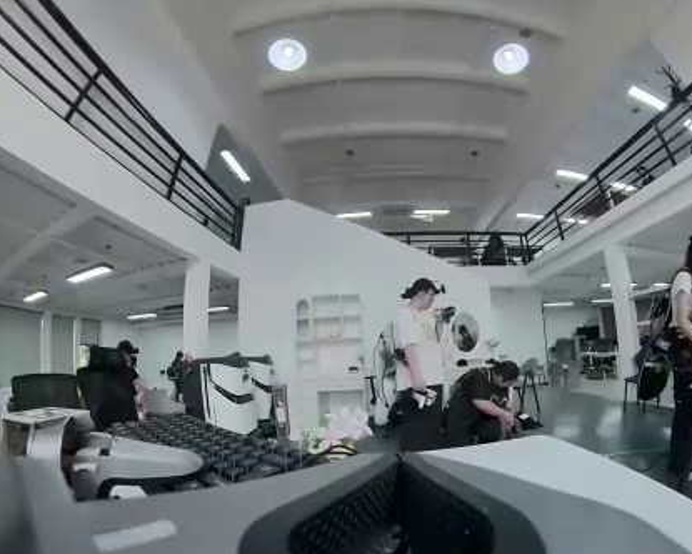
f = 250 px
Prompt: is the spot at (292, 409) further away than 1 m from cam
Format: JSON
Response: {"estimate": true}

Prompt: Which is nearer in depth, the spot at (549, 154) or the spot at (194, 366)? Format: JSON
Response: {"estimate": "spot at (194, 366)"}

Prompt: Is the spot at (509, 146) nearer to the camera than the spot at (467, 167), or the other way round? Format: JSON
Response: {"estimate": "spot at (509, 146)"}

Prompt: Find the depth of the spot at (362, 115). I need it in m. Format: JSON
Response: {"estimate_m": 5.04}

